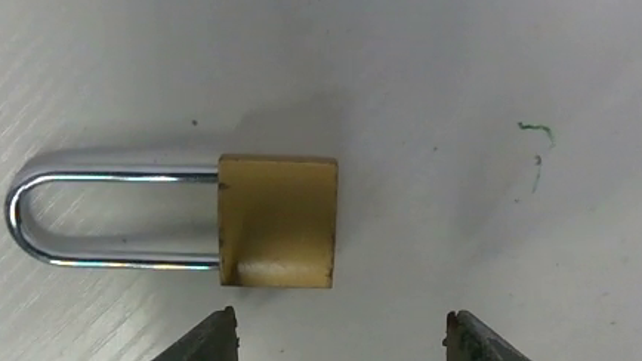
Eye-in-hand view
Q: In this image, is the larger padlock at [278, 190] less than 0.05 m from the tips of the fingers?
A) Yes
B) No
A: A) Yes
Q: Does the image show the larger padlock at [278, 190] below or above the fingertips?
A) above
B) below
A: A) above
